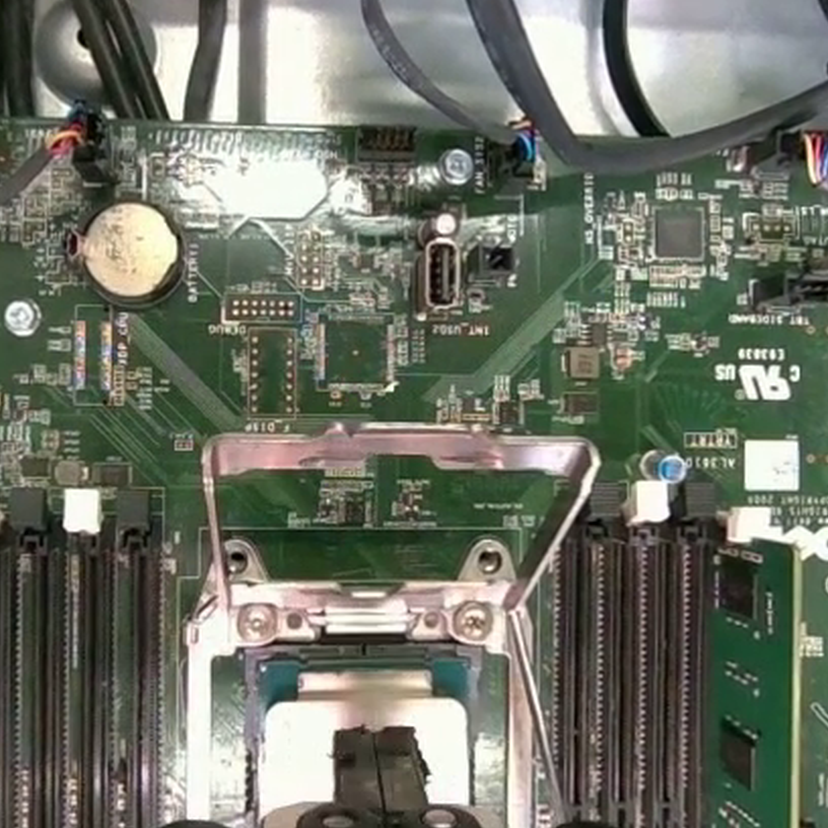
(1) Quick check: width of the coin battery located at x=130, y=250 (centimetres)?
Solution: 2.1
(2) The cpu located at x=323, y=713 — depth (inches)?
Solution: 6.6
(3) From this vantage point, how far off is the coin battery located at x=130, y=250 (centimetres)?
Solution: 16.9
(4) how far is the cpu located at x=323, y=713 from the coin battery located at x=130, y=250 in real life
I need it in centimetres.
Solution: 10.5
